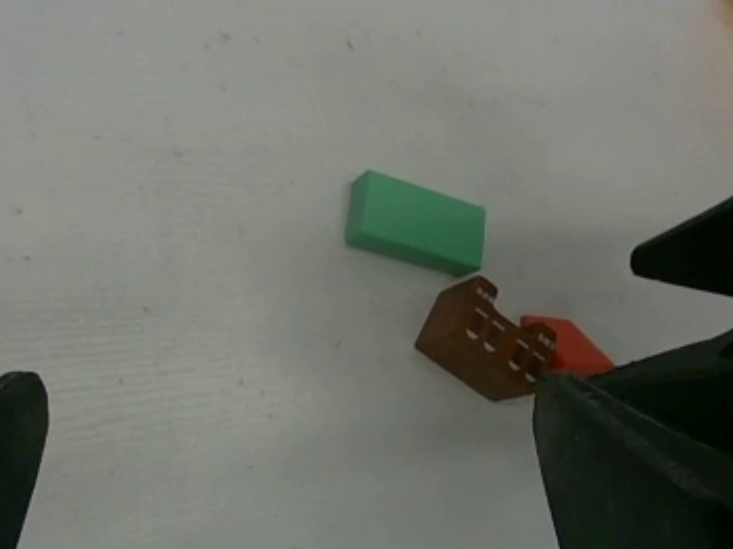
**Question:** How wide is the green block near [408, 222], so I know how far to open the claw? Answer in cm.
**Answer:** 3.2

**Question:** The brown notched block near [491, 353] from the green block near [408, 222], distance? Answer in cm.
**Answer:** 6.5

